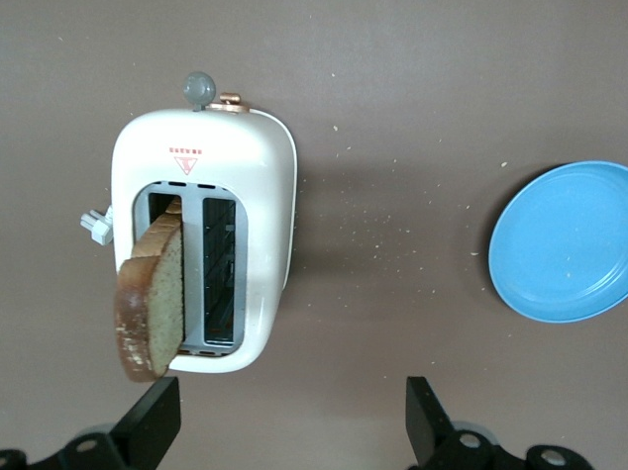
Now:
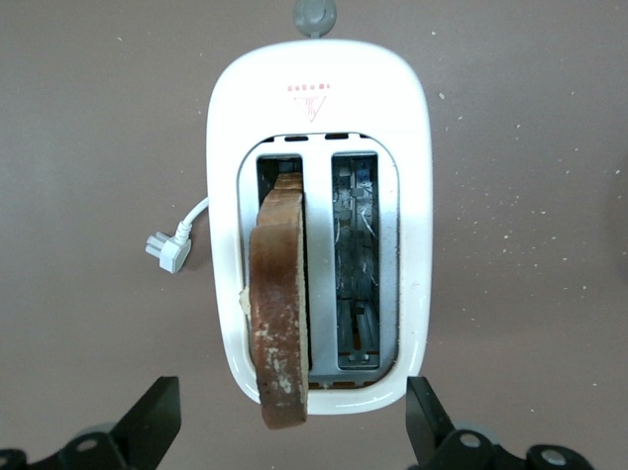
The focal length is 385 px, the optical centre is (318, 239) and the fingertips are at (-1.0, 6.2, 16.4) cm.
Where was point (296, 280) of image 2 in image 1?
[145, 298]
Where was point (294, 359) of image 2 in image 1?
[142, 345]
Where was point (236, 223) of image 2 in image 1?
[131, 237]
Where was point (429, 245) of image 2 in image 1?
[270, 267]
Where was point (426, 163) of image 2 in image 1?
[270, 211]
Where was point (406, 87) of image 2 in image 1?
[257, 158]
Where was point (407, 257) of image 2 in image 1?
[251, 275]
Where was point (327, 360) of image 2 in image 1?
[196, 336]
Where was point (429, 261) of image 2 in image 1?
[270, 278]
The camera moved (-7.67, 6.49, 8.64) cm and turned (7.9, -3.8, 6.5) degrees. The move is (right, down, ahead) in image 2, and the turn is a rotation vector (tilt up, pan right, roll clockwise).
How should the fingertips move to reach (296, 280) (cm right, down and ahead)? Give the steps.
Match in image 1: (145, 298)
Lens distortion: small
Without the rotation = (145, 298) rotated by (-7.9, 3.8, -6.5) degrees = (180, 370)
Disparity in x = 180 - 296 = -116 px
Pixels from centre = 180 - 318 = -138 px
Depth = (focal length * move right - pixels from centre * move ahead) / disparity = (385 * (-7.67) - (-138) * 8.64) / (-116) = (-2952.95 - (-1192.32)) / (-116) = -1760.63 / (-116) = 15.2 cm
Right of the camera = (x - centre x) * depth / focal length = (296 - 318) * 15.2 / 385 = -0.9 cm
Down from the camera = (y - centre y) * depth / focal length = (280 - 239) * 15.2 / 385 = 1.6 cm
Offset = (right, down, depth) - fingertips = (-0.9, 1.6, 15.2) - (-1.0, 6.2, 16.4) = (0.1, -4.6, -1.2) cm
Between the fingers? no
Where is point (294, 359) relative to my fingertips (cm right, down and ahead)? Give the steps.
Match in image 1: (142, 345)
Lens distortion: small
Without the rotation = (142, 345) rotated by (-7.9, 3.8, -6.5) degrees = (180, 420)
Disparity in x = 180 - 294 = -114 px
Pixels from centre = 180 - 318 = -138 px
Depth = (focal length * move right - pixels from centre * move ahead) / disparity = (385 * (-7.67) - (-138) * 8.64) / (-114) = (-2952.95 - (-1192.32)) / (-114) = -1760.63 / (-114) = 15.4 cm
Right of the camera = (x - centre x) * depth / focal length = (294 - 318) * 15.4 / 385 = -1.0 cm
Down from the camera = (y - centre y) * depth / focal length = (359 - 239) * 15.4 / 385 = 4.8 cm
Offset = (right, down, depth) - fingertips = (-1.0, 4.8, 15.4) - (-1.0, 6.2, 16.4) = (0.0, -1.4, -1.0) cm
Between the fingers? maybe
